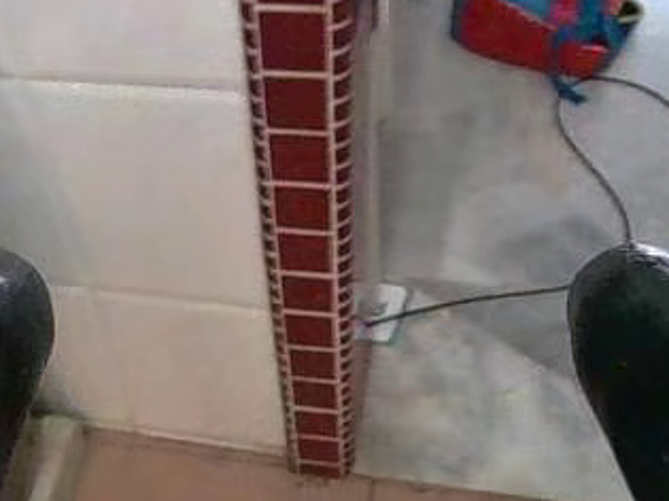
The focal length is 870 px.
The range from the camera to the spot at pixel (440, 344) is 98.1 cm.
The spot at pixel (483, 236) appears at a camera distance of 109.0 cm.
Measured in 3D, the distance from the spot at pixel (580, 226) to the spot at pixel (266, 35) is 68.2 cm.
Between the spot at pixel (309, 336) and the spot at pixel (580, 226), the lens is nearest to the spot at pixel (309, 336).
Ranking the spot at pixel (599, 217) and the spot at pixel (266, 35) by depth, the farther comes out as the spot at pixel (599, 217).
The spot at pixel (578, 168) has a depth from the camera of 117.4 cm.
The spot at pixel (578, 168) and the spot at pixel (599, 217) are 9.3 cm apart.
